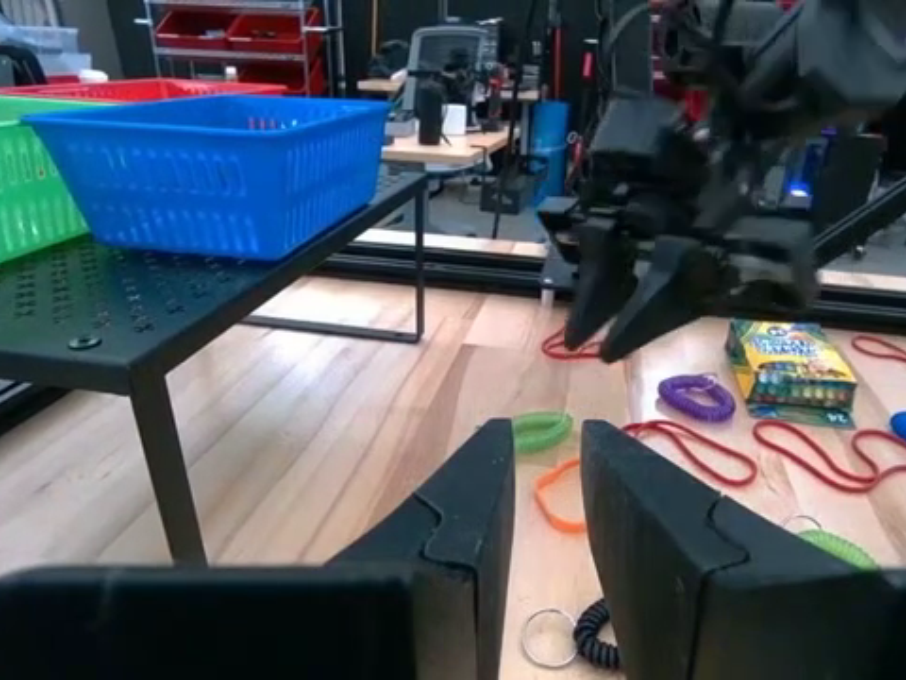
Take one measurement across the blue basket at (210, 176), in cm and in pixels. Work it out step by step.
Actual span ~ 15.1 cm
Opposite edges: (61, 171), (376, 182)
Span in pixels = sqrt((376 - 61)**2 + (182 - 171)**2) = 315 px
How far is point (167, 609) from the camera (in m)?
0.035
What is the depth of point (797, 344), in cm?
47.7
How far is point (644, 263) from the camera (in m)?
0.390
